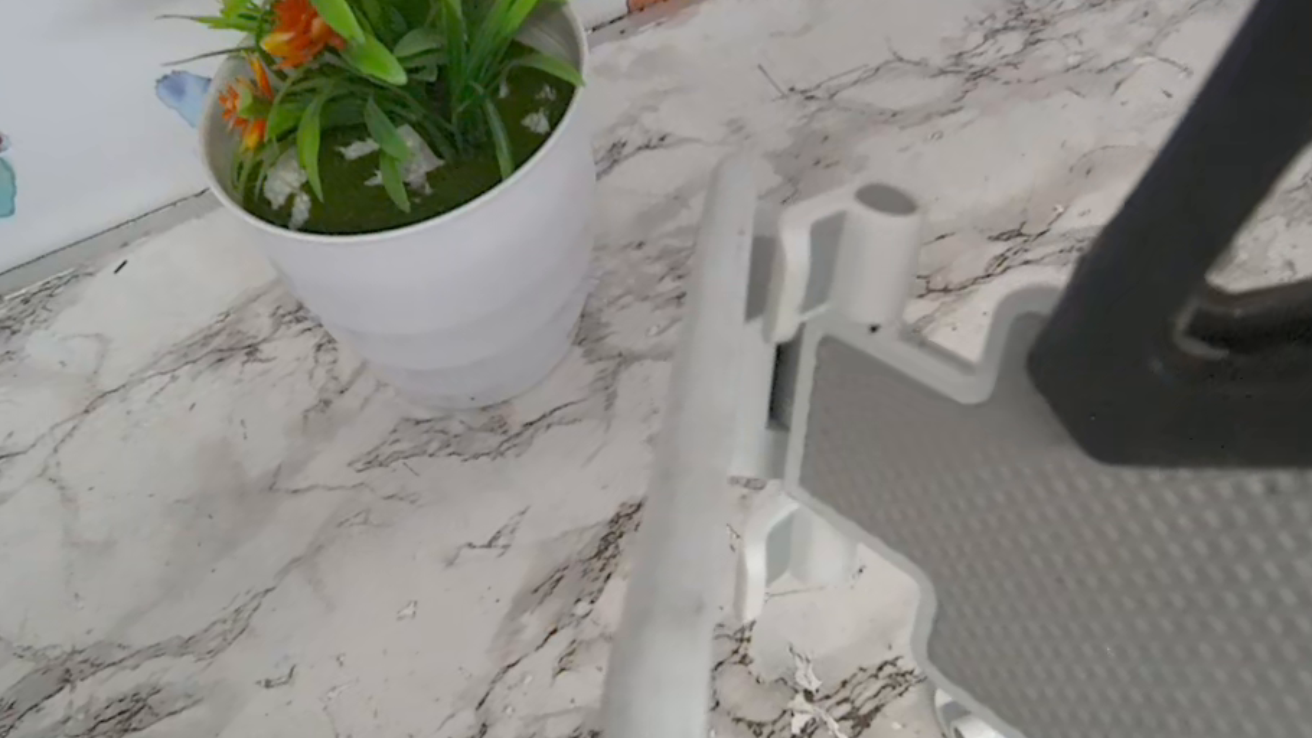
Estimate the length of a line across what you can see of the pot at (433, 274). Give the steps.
Physical size ≈ 10.5 cm
Opposite edges: (271, 261), (592, 240)
Size in pixels = √((592 - 271)² + (261 - 240)²) = 322 px
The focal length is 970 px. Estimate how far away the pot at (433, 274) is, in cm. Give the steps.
Depth = focal length × physical size / size in pixels = 970 × 10.5 / 322 = 31.6 cm
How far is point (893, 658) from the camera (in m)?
0.314
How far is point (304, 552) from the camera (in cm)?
35.8
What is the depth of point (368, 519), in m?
0.363
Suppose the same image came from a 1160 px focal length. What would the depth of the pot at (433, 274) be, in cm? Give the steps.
Depth = focal length × physical size / size in pixels = 1160 × 10.5 / 322 = 37.8 cm
